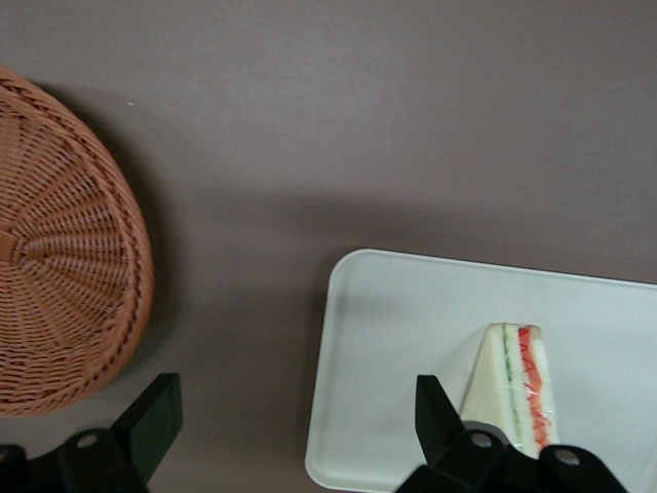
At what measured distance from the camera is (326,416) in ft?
1.33

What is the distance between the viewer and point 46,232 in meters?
0.34

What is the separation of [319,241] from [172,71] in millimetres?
186

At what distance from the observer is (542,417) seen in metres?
0.34

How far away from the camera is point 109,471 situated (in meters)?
0.09

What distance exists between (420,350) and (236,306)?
0.18m

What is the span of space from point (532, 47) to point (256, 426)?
431 millimetres

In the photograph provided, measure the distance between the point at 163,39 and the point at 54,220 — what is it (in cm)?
17.5

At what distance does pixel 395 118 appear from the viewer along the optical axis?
1.091 feet

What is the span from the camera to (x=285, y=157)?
0.34m

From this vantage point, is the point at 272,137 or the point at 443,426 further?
the point at 272,137

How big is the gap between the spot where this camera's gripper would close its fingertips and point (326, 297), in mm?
210

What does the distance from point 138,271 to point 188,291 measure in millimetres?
72

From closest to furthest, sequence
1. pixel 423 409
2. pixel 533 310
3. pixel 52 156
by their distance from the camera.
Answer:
pixel 423 409 → pixel 52 156 → pixel 533 310

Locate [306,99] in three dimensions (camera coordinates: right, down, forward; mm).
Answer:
(-21, -126, 328)

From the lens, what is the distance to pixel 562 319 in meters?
0.38

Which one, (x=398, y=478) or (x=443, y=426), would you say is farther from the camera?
(x=398, y=478)

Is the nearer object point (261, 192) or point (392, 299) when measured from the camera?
point (261, 192)

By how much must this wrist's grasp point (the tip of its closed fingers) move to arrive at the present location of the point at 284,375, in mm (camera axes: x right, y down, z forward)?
(-34, 71, 233)

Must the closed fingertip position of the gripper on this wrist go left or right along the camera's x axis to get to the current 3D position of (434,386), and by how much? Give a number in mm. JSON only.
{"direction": "right", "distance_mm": 47}

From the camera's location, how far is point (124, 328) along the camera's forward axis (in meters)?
0.32

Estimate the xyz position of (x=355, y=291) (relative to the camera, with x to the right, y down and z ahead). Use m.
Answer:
(0.023, 0.036, 0.371)

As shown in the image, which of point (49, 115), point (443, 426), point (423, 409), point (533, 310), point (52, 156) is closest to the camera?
point (443, 426)

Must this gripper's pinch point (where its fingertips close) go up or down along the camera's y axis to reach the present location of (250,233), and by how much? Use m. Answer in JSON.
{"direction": "up", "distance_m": 0.069}

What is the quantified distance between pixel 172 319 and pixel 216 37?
0.25 meters

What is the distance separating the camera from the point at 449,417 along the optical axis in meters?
0.12

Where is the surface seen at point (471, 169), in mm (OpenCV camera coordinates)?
(121, -71, 344)
